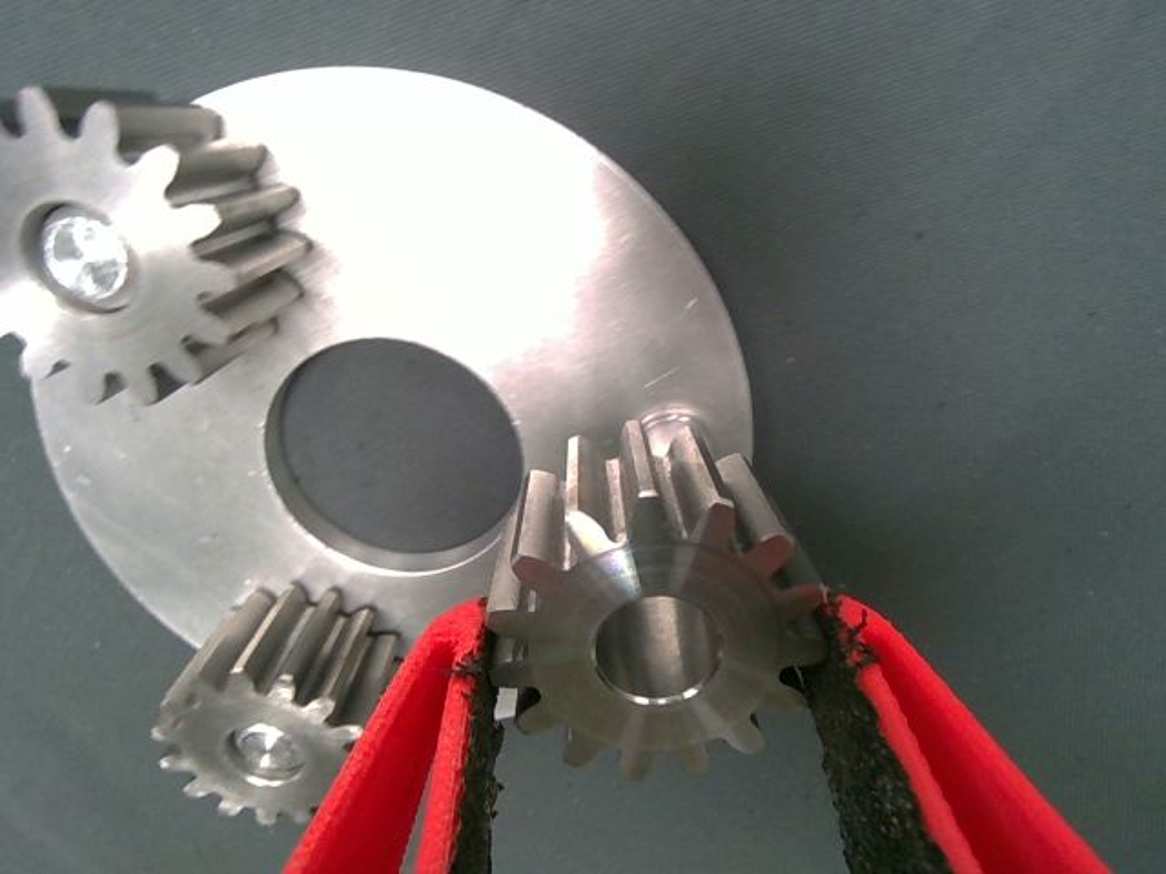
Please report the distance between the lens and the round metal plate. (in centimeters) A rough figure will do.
12 cm.
